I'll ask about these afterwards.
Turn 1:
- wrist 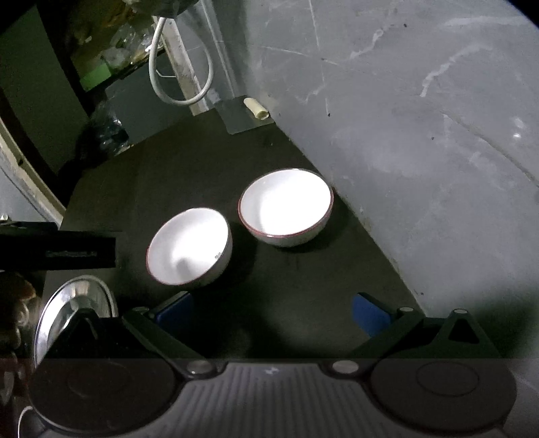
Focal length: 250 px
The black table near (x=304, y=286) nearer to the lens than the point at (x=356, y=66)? Nope
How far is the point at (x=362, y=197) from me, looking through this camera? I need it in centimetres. 22.3 cm
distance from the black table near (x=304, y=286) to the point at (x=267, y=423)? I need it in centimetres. 17.5 cm
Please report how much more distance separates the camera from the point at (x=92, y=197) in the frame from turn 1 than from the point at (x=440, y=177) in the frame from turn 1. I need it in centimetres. 29.9 cm
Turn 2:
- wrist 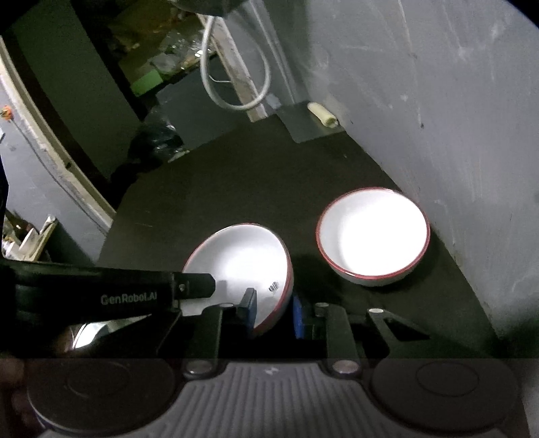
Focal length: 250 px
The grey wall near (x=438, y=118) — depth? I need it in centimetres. 13.0 cm
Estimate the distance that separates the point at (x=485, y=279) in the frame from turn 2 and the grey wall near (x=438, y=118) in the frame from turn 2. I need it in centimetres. 12.1 cm
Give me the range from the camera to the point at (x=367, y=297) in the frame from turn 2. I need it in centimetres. 18.0 cm
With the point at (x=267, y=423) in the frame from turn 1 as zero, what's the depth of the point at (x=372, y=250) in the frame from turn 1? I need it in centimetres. 18.0 cm
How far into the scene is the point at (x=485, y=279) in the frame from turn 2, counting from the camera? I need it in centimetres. 13.3 cm
